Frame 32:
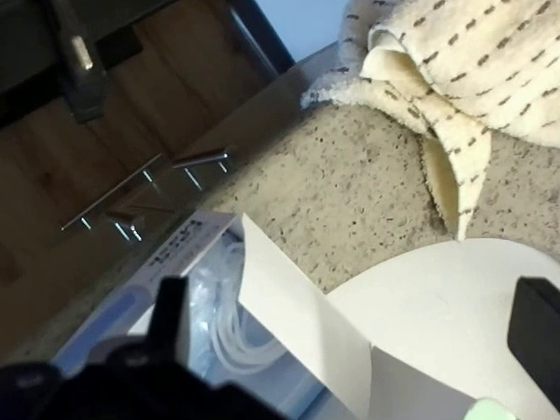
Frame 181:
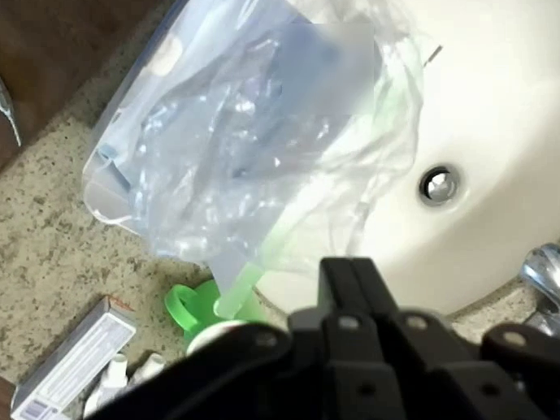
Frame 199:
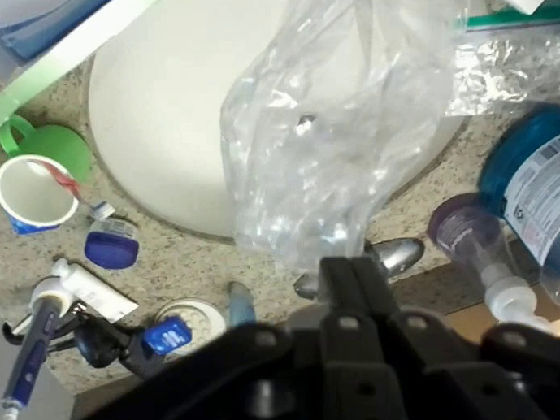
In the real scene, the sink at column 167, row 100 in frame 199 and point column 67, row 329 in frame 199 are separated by 31.9cm, point to point.
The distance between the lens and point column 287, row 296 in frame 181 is 58.8cm.
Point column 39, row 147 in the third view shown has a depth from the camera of 54.7cm.
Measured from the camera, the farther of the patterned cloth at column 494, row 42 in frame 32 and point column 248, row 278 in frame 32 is the patterned cloth at column 494, row 42 in frame 32.
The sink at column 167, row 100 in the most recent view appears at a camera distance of 62.4cm.
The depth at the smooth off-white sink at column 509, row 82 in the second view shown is 56.9cm.
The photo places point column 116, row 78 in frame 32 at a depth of 112.4cm.
